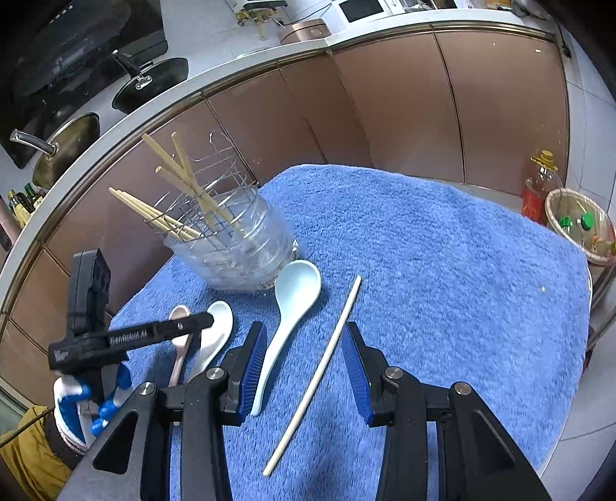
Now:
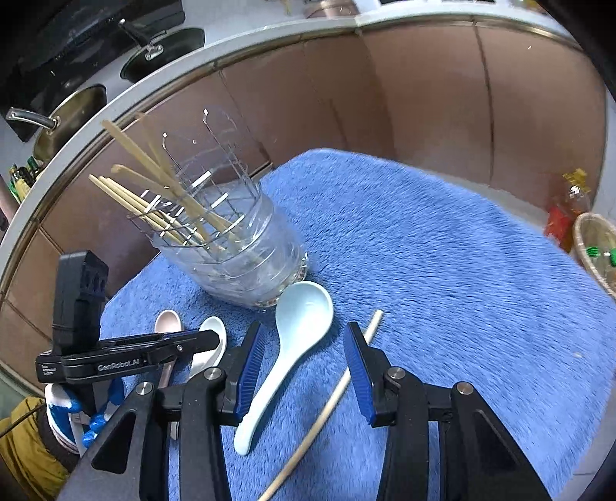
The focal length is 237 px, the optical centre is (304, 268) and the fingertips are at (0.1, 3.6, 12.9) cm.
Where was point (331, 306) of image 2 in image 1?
[319, 278]
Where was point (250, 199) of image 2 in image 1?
[247, 203]
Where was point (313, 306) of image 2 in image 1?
[305, 280]
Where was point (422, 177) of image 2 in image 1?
[388, 175]
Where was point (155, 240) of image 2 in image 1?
[169, 240]
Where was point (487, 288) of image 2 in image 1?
[447, 249]
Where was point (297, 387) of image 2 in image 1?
[298, 347]
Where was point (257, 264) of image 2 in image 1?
[258, 248]
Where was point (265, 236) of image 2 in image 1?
[263, 226]
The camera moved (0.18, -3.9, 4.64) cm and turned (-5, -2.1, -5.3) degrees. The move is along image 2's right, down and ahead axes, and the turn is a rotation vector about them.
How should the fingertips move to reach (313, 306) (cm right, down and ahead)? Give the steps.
In image 1: (305, 280)
Lens distortion: small
Without the rotation = (305, 280) rotated by (5, 2.1, 5.3) degrees = (314, 260)
Parallax in y = 260 - 306 = -46 px
Pixels from centre = 260 - 268 = -8 px
Depth = (focal length * move down - pixels from centre * move ahead) / parallax = (237 * (-3.9) - (-8) * 4.64) / (-46) = (-924.3 - (-37.12)) / (-46) = -887.18 / (-46) = 19.3 cm
Right of the camera = (x - centre x) * depth / focal length = (313 - 304) * 19.3 / 237 = 0.7 cm
Down from the camera = (y - centre y) * depth / focal length = (306 - 268) * 19.3 / 237 = 3.1 cm
From the fingertips = (right, down, depth) - fingertips = (0.7, 3.1, 19.3) - (0.1, 3.6, 12.9) = (0.6, -0.5, 6.4) cm
Would closing now pinch that exact spot? no
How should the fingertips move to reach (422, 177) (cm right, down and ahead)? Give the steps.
In image 1: (388, 175)
Lens distortion: too large to triangulate
Estimated depth ≈ 25.5 cm
Right of the camera ≈ 14.8 cm
Down from the camera ≈ -11.4 cm
From the fingertips = (right, down, depth) - fingertips = (14.8, -11.4, 25.5) - (0.1, 3.6, 12.9) = (14.7, -15.0, 12.6) cm
Would closing now pinch that exact spot? no
